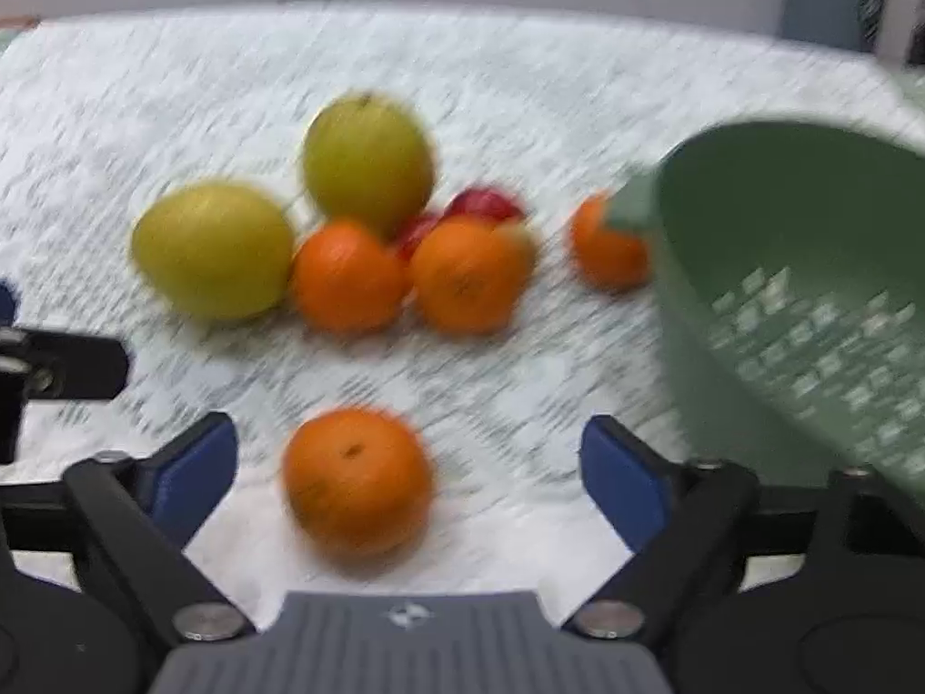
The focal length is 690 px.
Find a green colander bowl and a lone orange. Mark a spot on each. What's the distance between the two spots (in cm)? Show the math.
Green colander bowl: at (877, 306), depth ≈ 26.5 cm
Lone orange: at (355, 493), depth ≈ 18.3 cm
Difference across the image ≈ 23.8 cm
Depth difference = 26.5 - 18.3 = 8.2 cm
Distance = √(difference across the image² + depth difference²) = √(23.8² + 8.2²) = 25.2 cm
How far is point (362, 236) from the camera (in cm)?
26.5
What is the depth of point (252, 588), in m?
0.191
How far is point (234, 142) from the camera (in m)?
0.415
